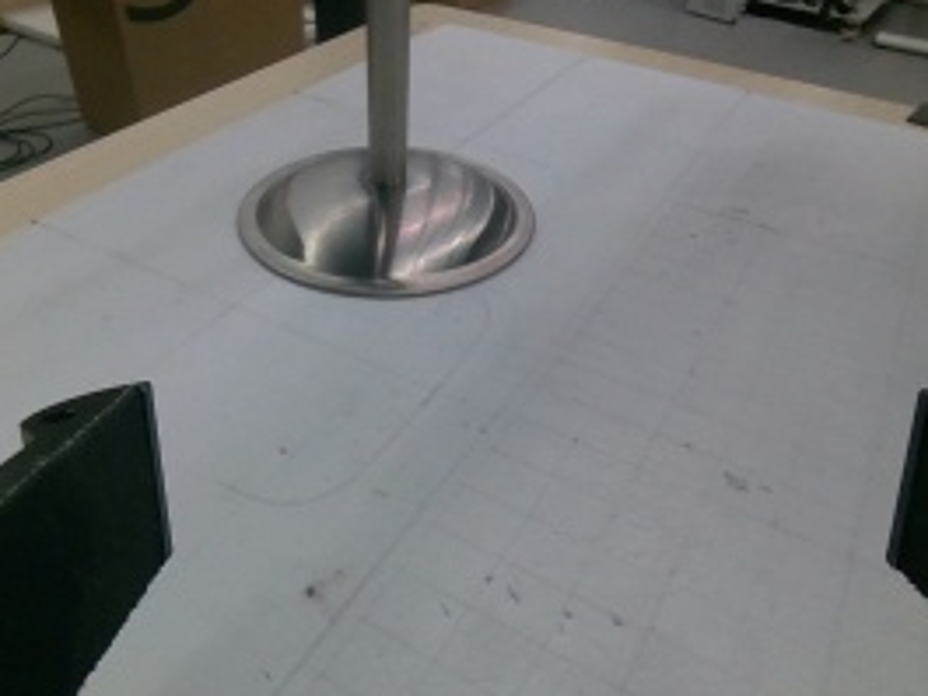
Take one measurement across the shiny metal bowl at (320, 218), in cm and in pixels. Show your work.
True size ≈ 14.3 cm
Edges: (239, 223), (530, 223)
Size in the image = 530 − 239 = 291 px
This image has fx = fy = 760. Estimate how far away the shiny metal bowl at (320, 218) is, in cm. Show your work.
Depth = focal length × true size / size in the image = 760 × 14.3 / 291 = 37.3 cm
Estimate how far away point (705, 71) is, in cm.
60.6
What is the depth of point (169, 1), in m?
1.493
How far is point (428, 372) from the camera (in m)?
0.299
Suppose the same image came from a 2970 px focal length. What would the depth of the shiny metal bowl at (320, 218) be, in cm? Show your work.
Depth = focal length × true size / size in the image = 2970 × 14.3 / 291 = 145.9 cm
